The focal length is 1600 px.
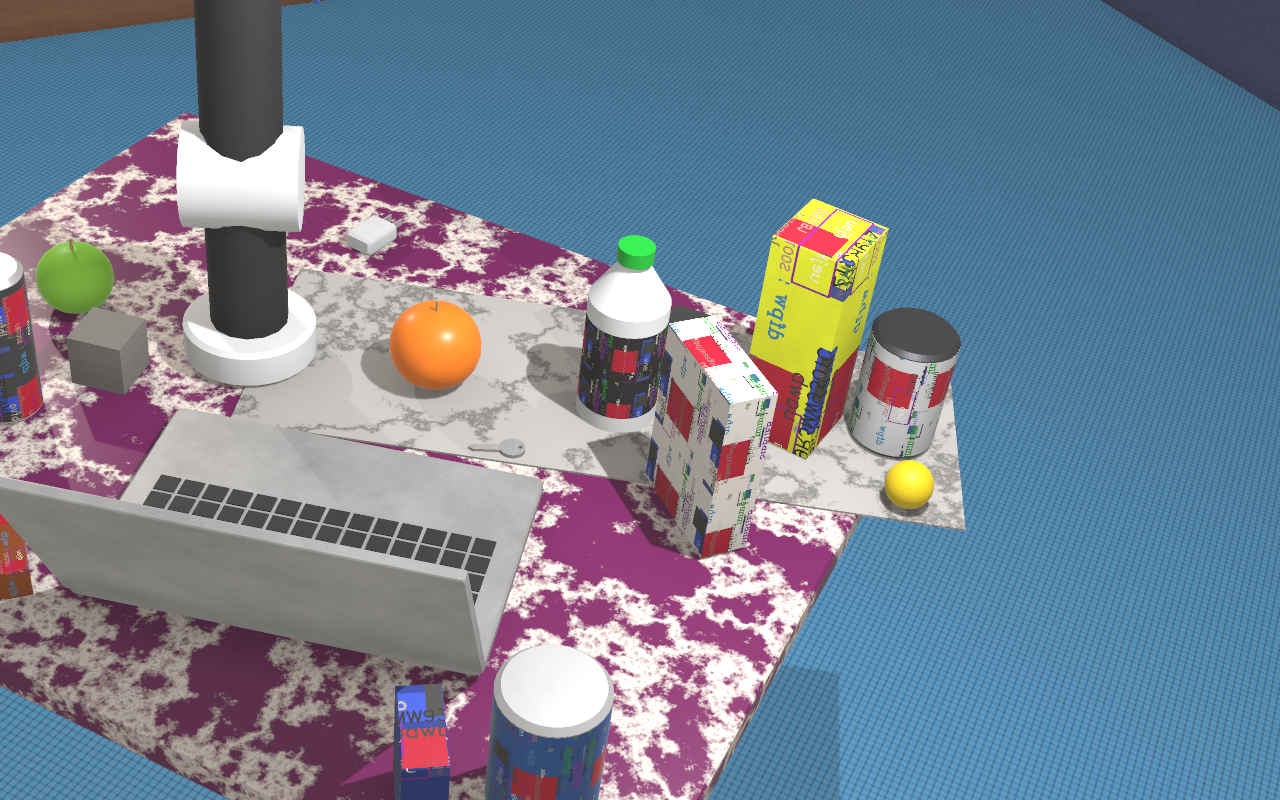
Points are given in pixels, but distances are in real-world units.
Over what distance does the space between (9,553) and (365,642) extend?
0.261m

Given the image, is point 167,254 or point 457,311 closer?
point 457,311

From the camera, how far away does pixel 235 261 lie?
127.6 cm

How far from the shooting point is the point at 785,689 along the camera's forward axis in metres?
2.233

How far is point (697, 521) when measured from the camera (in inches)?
48.18

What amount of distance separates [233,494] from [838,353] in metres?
0.488

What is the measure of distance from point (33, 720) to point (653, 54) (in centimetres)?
221.8

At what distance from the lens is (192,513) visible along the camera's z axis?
3.908 ft

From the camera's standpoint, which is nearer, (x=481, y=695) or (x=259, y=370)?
(x=481, y=695)

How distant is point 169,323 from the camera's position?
138.8 centimetres

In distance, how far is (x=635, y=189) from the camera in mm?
3235

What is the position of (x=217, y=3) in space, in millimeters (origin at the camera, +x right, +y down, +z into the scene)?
(-307, -288, 1159)

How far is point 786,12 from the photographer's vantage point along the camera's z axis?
13.054ft

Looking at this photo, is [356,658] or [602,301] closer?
[356,658]

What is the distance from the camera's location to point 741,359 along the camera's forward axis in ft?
3.863

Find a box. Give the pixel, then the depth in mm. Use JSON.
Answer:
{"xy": [420, 744], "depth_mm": 960}

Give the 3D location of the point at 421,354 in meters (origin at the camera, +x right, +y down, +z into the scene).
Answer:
(-0.179, -0.037, 1.309)

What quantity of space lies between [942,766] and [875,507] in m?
0.972

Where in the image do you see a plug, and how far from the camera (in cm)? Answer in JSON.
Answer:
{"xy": [372, 234], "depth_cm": 149.9}
